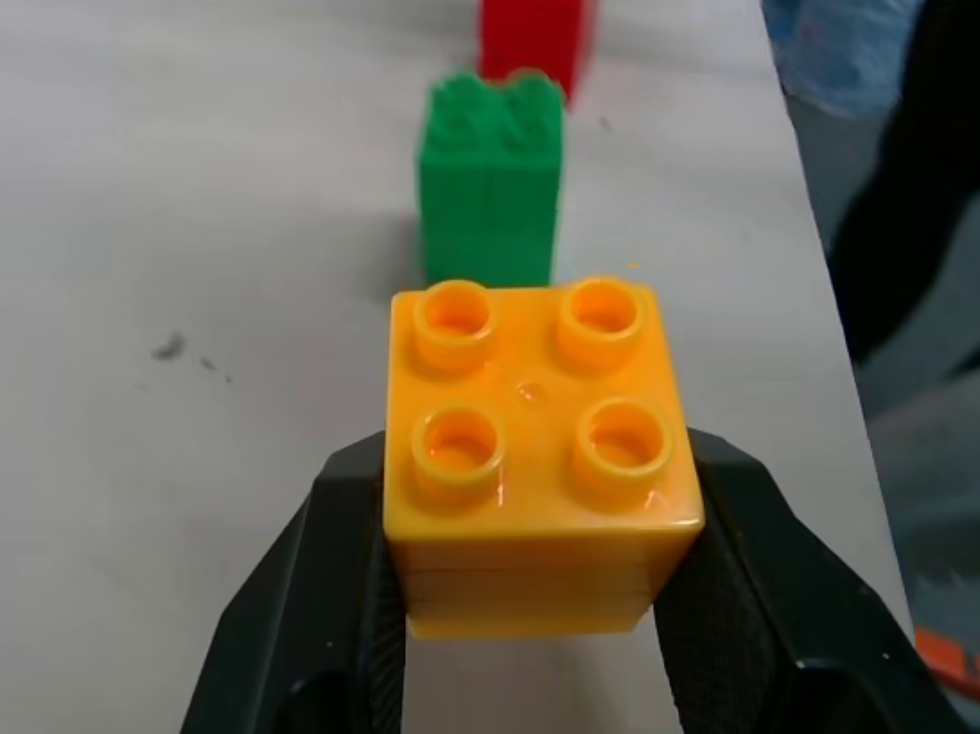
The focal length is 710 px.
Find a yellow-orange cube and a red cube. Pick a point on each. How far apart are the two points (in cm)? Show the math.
Yellow-orange cube: pixel (546, 505), depth ≈ 7.3 cm
Red cube: pixel (537, 24), depth ≈ 19.8 cm
Gap in the image plane ≈ 12.1 cm
Depth gap = 19.8 − 7.3 = 12.5 cm
Distance = √(gap in the image plane² + depth gap²) = √(12.1² + 12.5²) = 17.4 cm
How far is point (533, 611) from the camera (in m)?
0.089
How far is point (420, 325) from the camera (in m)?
0.080
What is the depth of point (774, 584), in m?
0.064
